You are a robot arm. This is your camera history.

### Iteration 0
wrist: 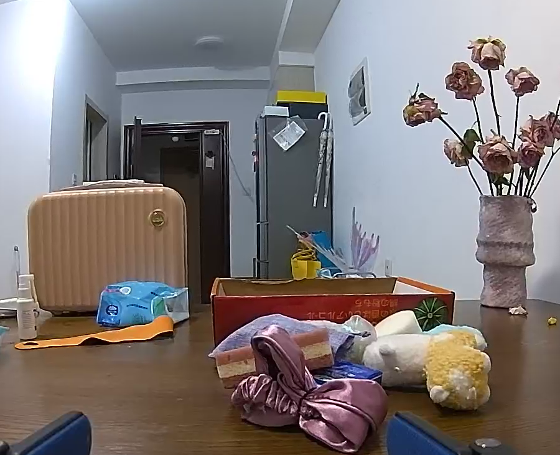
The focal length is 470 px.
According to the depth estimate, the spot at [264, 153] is 345.0 cm from the camera.
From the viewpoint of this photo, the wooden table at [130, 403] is 37.8 cm away.

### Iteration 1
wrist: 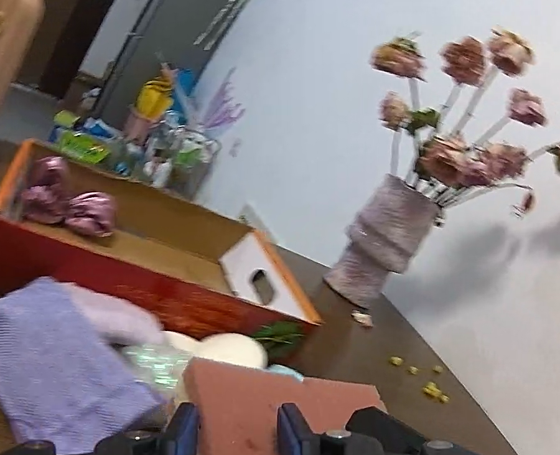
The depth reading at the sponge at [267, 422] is 15.0 cm.
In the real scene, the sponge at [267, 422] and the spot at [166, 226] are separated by 47.2 cm, point to point.
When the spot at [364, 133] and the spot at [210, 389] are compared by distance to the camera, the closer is the spot at [210, 389].

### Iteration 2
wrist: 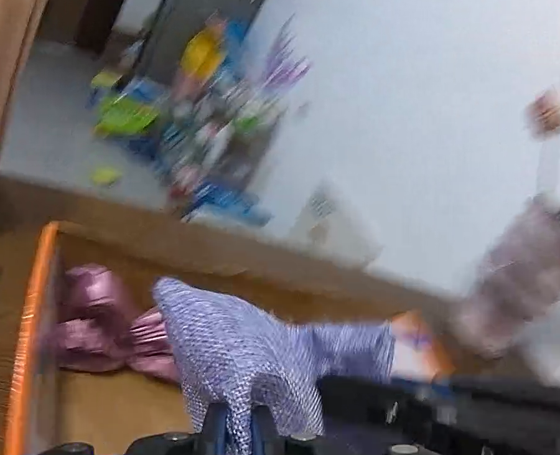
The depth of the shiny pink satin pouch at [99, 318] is 26.1 cm.
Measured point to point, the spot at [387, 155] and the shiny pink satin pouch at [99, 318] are 119.0 cm apart.

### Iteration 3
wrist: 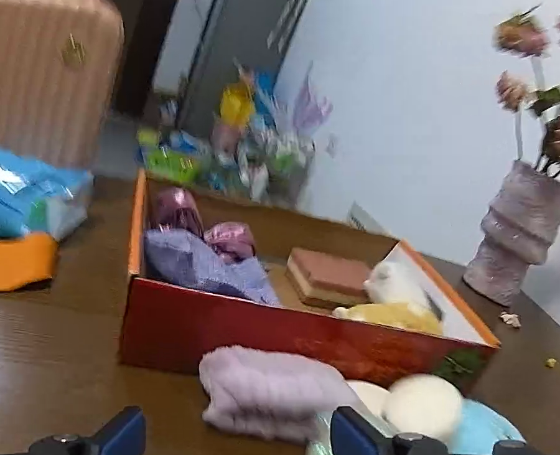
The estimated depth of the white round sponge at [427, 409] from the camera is 30.1 cm.

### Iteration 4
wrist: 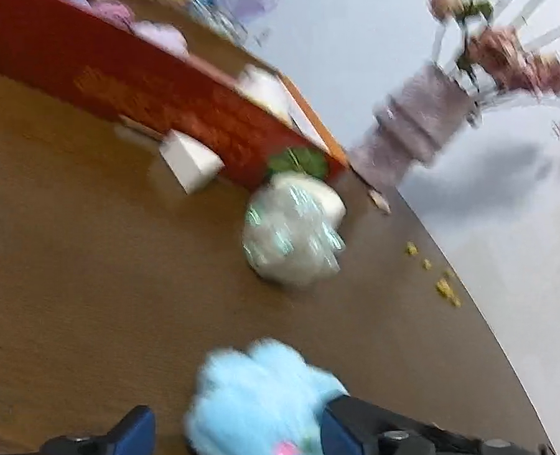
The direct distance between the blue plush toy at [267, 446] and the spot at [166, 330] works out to 8.1 cm.
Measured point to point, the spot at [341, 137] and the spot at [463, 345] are 85.5 cm apart.

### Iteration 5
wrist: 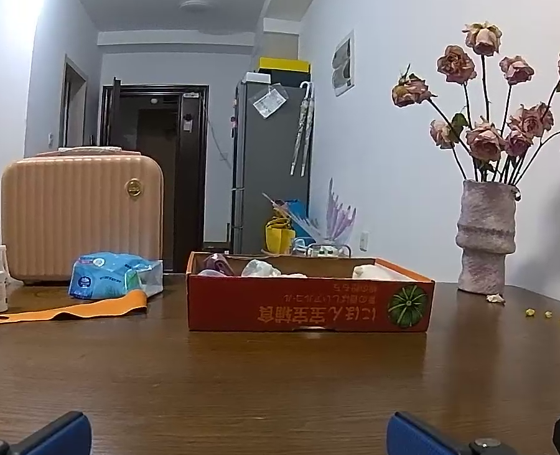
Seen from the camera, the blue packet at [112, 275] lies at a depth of 68.6 cm.
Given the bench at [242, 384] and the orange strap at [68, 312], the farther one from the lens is the orange strap.
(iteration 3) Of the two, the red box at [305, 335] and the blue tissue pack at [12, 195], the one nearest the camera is the red box.
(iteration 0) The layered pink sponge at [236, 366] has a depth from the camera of 37.5 cm.
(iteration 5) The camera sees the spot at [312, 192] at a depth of 334.7 cm.
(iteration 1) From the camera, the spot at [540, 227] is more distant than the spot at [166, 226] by 21.6 cm.
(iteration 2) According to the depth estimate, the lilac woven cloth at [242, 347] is 14.3 cm from the camera.
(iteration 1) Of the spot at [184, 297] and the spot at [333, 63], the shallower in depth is the spot at [184, 297].
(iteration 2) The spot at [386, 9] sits 151.5 cm from the camera.
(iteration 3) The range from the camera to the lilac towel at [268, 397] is 26.7 cm.
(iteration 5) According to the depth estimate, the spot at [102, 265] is 69.4 cm from the camera.
